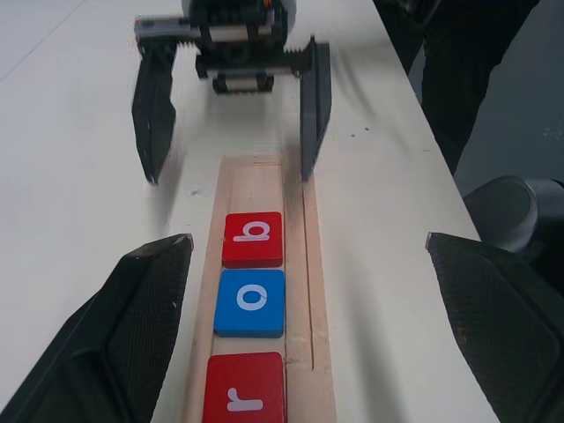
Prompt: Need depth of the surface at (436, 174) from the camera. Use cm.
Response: Around 25.5 cm

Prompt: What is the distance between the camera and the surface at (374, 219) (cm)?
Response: Around 22.1 cm

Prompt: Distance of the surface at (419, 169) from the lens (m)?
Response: Around 0.255 m

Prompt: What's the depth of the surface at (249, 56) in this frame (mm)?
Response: Around 203 mm

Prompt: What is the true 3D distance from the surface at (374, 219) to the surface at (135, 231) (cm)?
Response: Around 15.2 cm

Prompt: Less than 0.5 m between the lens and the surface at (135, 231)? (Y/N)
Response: Y

